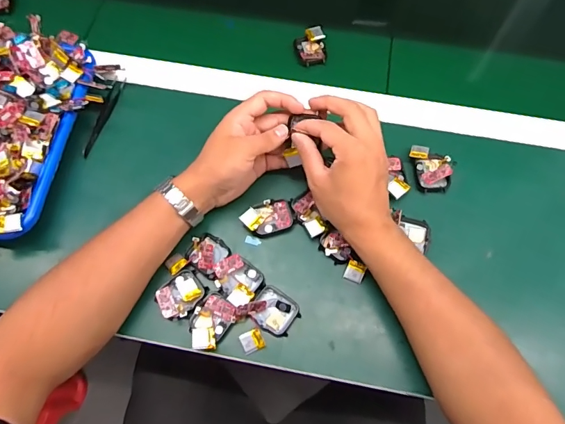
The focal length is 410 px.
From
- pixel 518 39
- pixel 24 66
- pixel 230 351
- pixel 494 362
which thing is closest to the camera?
pixel 494 362

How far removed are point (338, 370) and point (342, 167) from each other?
192 mm

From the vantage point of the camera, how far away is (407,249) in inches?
14.69

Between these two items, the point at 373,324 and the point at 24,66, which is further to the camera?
the point at 24,66

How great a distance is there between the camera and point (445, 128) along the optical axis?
18.96 inches

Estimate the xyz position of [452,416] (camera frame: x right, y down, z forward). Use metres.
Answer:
(0.141, 0.169, 0.339)

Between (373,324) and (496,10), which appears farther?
(496,10)

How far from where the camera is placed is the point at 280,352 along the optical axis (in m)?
0.398

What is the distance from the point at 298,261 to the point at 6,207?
0.992 feet

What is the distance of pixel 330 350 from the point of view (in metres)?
0.397

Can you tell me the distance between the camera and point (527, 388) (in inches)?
12.24

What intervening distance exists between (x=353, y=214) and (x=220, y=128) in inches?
6.18

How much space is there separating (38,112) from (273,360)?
360 millimetres

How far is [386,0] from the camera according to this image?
107.6cm

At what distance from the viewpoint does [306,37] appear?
53.3 cm

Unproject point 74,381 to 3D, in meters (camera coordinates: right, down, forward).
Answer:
(-0.510, 0.417, 1.003)

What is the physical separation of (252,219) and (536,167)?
33.1cm

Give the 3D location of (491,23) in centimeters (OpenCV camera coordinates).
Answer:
(54.3, -48.8, 106.1)

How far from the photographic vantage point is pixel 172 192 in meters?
0.398

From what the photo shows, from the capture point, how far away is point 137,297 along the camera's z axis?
0.397 meters

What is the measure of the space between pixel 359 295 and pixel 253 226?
5.12 inches

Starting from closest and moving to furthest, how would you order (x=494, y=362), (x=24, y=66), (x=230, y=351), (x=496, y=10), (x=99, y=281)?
(x=494, y=362) < (x=99, y=281) < (x=230, y=351) < (x=24, y=66) < (x=496, y=10)

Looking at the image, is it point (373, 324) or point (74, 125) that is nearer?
point (373, 324)
